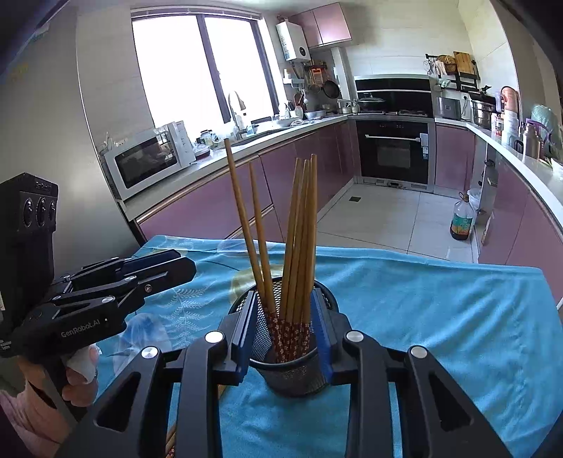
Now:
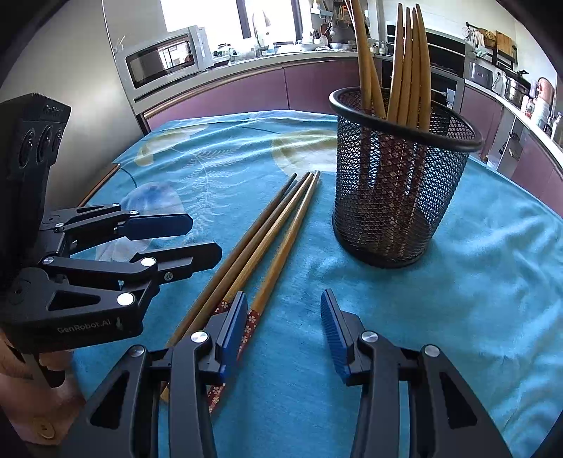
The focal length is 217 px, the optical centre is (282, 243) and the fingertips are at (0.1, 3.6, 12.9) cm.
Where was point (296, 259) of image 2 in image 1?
[237, 390]
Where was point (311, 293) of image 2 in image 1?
[244, 412]
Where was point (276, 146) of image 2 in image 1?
[233, 288]
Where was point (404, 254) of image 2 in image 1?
[307, 389]
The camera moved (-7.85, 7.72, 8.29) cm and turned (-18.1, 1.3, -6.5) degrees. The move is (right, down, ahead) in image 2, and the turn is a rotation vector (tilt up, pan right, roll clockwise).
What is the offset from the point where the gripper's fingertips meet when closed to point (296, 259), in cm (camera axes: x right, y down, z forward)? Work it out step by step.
In image 1: (237, 390)
Lens distortion: too large to triangulate
Depth ≈ 15.1 cm
Right of the camera = (x - centre x) × depth / focal length = (296 - 282) × 15.1 / 217 = 1.0 cm
Down from the camera = (y - centre y) × depth / focal length = (259 - 243) × 15.1 / 217 = 1.1 cm
From the fingertips = (right, down, depth) - fingertips = (1.0, 1.1, 15.1) - (0.1, 3.6, 12.9) = (0.9, -2.5, 2.2) cm
Between the fingers? no
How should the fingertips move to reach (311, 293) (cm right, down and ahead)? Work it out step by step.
In image 1: (244, 412)
Lens distortion: too large to triangulate
Depth ≈ 13.4 cm
Right of the camera = (x - centre x) × depth / focal length = (311 - 282) × 13.4 / 217 = 1.8 cm
Down from the camera = (y - centre y) × depth / focal length = (293 - 243) × 13.4 / 217 = 3.1 cm
From the fingertips = (right, down, depth) - fingertips = (1.8, 3.1, 13.4) - (0.1, 3.6, 12.9) = (1.7, -0.5, 0.5) cm
Between the fingers? maybe
